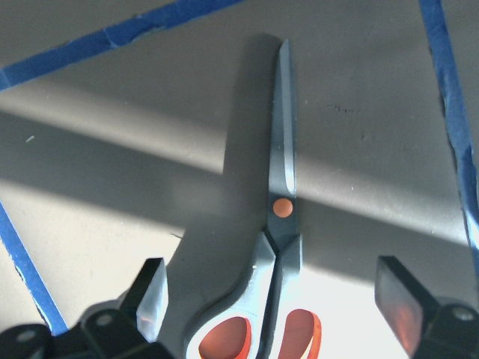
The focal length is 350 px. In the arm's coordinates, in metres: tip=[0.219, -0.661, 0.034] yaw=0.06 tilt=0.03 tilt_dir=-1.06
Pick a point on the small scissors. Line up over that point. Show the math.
Small scissors: pixel (281, 224)
Spot straight below the gripper: (268, 244)
Error right in the image ≈ 0.008 m
Error up in the image ≈ 0.010 m
Image right, in the arm's axes = (cos(yaw), sin(yaw)) = (cos(0.06), sin(0.06)) = (0.998, 0.060)
Image up, in the arm's axes = (-sin(yaw), cos(yaw)) = (-0.060, 0.998)
Move = error right * image right + error up * image up = 0.008 * (0.998, 0.060) + 0.010 * (-0.060, 0.998) = (0.007, 0.010) m
Target = tip + move = (0.219, -0.661) + (0.007, 0.010) = (0.226, -0.651) m
Length of the move = sqrt(0.007^2 + 0.010^2) = 0.012 m
Already lined up (within 0.02 m)? 0.012 < 0.02, so yes
